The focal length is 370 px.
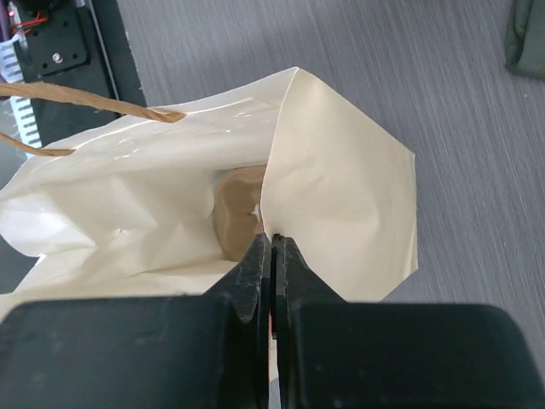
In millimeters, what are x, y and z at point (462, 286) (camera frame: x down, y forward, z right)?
(100, 438, 230)

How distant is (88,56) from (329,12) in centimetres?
29.7

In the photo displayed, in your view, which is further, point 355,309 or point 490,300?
point 490,300

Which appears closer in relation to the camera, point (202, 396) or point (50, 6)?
point (202, 396)

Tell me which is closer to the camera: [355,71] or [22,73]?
[355,71]

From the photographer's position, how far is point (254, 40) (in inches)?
17.30

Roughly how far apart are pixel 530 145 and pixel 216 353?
1.631 ft

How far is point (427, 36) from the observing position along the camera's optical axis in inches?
16.54

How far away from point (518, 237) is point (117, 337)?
0.500 metres

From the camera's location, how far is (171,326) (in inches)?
1.34

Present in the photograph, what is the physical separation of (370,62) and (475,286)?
0.975ft

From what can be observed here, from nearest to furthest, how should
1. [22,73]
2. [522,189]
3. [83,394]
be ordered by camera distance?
[83,394]
[522,189]
[22,73]

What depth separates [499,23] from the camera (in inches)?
16.18

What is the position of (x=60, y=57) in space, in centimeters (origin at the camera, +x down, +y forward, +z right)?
(-18.1, 45.2, -25.9)

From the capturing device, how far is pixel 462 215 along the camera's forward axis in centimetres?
43.2

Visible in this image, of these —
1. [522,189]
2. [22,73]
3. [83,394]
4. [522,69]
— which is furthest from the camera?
[22,73]

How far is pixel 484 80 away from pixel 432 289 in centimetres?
25.5

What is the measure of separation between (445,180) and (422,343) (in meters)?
0.445

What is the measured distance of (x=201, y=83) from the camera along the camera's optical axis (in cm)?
45.0

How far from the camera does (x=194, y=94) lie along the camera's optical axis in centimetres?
45.2

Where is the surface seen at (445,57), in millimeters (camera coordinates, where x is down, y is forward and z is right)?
(-173, 420, 202)

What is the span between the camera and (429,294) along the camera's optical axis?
17.43 inches

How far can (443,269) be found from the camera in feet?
1.440
